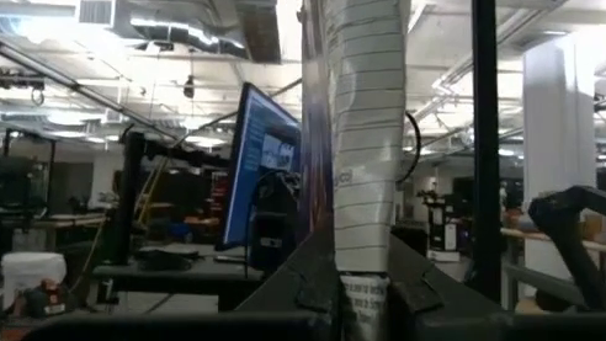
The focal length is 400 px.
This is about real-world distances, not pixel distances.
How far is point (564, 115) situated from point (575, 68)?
48.5cm

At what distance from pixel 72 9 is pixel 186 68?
4.736ft

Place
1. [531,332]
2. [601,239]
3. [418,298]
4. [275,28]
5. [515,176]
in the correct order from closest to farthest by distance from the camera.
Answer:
1. [531,332]
2. [418,298]
3. [601,239]
4. [275,28]
5. [515,176]

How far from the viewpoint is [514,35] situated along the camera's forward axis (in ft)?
12.138

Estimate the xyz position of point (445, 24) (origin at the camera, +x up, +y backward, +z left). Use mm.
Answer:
(1403, -3747, -1361)

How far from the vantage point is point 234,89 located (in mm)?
5172

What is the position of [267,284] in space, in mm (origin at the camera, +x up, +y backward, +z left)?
(-19, -68, 6)

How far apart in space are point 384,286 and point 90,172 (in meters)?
5.325

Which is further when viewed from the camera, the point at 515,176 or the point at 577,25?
the point at 515,176

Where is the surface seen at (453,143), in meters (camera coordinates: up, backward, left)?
(0.321, -4.656, -1.777)

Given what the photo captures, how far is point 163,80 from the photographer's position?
5000mm

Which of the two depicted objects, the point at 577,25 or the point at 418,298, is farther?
the point at 577,25

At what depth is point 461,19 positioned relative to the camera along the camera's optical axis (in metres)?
3.677

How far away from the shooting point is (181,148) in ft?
4.424

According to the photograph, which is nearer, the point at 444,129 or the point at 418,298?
the point at 418,298

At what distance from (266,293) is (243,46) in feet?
13.575

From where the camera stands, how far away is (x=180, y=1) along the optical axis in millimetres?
3685

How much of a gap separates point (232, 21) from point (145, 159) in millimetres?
3084

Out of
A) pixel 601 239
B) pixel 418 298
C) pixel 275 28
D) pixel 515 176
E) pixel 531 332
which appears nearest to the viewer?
pixel 531 332

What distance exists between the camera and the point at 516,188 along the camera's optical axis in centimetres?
436.2

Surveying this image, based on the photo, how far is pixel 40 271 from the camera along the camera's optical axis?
329.0 centimetres

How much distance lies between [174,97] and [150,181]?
4078 mm

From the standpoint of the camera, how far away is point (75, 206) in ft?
15.194
